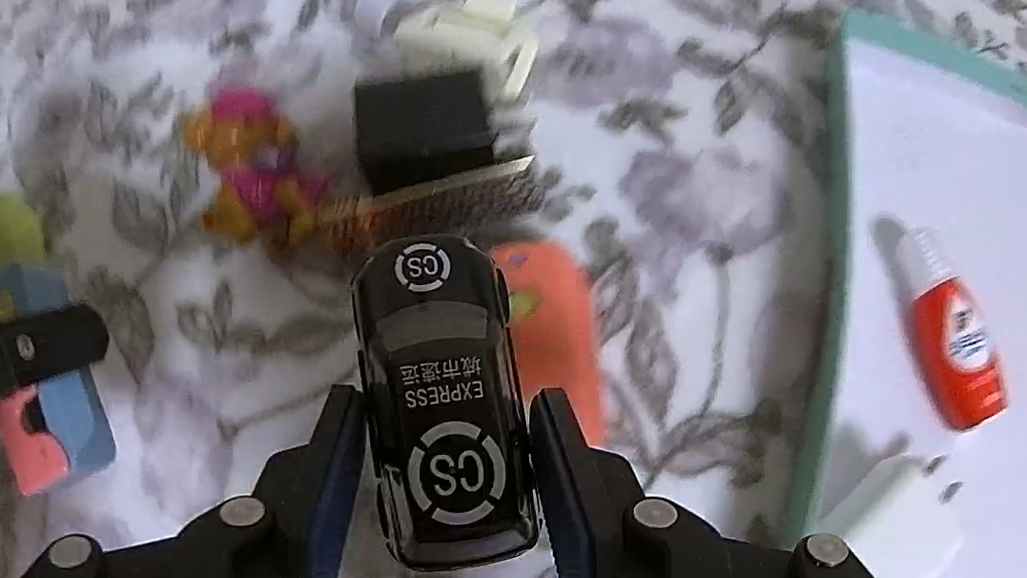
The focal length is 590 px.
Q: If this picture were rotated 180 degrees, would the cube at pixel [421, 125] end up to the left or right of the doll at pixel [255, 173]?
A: left
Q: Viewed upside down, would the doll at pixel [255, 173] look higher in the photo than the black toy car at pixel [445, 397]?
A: no
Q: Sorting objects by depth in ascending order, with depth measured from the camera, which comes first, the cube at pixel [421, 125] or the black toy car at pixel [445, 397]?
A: the black toy car
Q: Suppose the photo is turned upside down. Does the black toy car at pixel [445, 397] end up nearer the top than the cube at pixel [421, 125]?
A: yes
